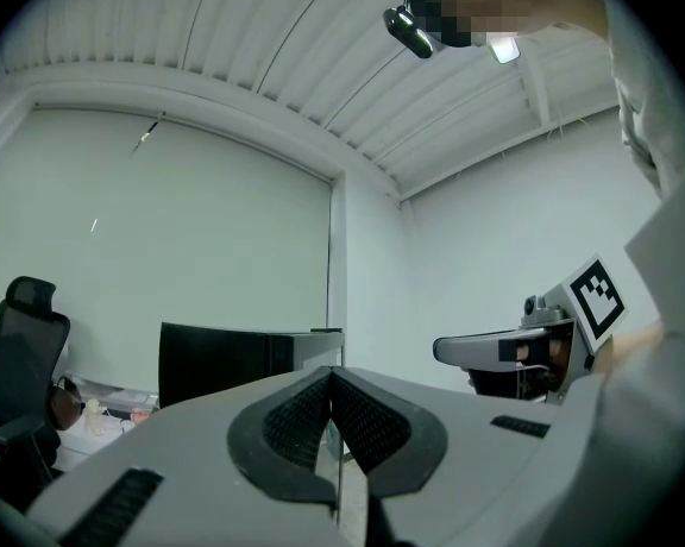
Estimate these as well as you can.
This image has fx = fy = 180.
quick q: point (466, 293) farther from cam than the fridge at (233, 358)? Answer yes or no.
yes
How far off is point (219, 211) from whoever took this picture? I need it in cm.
The camera is 105.2 centimetres from point (219, 211).
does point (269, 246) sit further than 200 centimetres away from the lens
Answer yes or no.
no
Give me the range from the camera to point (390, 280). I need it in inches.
Estimated at 69.4 inches.
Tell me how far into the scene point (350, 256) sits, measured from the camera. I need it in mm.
Maybe 1475 millimetres.
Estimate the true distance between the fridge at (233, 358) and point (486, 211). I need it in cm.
Roughly 229.3 centimetres in a straight line.
